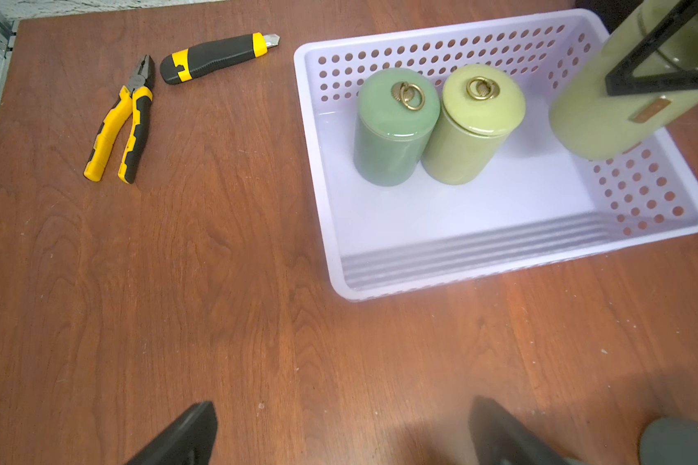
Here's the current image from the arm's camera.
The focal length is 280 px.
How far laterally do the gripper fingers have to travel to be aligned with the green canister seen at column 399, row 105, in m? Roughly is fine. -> right 0.05
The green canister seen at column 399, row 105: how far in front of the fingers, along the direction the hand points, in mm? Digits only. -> 223
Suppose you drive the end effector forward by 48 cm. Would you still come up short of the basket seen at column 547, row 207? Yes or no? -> No.
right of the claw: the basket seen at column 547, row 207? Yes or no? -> Yes.
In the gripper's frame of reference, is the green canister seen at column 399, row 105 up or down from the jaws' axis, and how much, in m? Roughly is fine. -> up 0.09
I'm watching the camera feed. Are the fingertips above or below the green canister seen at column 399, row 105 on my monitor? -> Below.
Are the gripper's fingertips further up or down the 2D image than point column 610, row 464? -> Up.
